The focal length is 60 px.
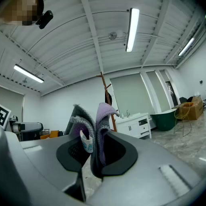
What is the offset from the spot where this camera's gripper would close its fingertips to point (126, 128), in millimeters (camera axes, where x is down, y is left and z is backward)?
(644, -667, -1468)

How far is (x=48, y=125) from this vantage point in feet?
7.419

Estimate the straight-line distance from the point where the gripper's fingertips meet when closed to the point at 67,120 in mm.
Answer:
2700

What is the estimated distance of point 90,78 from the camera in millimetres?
2520

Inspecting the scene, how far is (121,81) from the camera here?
7.980 ft

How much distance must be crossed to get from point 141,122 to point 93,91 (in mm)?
2056

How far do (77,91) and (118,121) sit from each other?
6.629 feet

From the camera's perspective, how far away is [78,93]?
2.442 metres

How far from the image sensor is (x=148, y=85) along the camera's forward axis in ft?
7.287

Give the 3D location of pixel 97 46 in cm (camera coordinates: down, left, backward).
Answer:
(-143.4, 12.4, -118.0)

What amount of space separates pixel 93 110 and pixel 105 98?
1470 mm

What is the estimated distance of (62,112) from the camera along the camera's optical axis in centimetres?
234.2

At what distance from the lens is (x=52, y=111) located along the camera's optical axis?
2.385 m

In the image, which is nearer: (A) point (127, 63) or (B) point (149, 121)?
(B) point (149, 121)

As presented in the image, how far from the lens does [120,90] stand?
7.684 ft

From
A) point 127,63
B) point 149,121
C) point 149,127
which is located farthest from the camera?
point 127,63

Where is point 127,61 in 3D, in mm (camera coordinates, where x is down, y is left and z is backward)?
(-1685, -1036, -2110)

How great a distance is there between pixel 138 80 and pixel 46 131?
16.545 feet

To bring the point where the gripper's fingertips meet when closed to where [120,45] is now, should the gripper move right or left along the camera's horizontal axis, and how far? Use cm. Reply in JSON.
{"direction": "right", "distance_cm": 56.9}

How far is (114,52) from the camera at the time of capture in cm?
165.7

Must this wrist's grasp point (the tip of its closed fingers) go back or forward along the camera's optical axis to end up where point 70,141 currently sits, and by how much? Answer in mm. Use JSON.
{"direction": "back", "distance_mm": 43}

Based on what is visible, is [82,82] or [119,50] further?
[82,82]

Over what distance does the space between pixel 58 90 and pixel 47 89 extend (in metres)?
0.857

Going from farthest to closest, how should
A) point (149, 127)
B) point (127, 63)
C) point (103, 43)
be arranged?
point (127, 63) → point (149, 127) → point (103, 43)

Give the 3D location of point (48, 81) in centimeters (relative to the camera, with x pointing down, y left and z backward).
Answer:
(-96.7, 241.5, -202.1)

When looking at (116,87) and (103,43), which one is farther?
(116,87)

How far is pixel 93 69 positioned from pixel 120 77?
118.4 cm
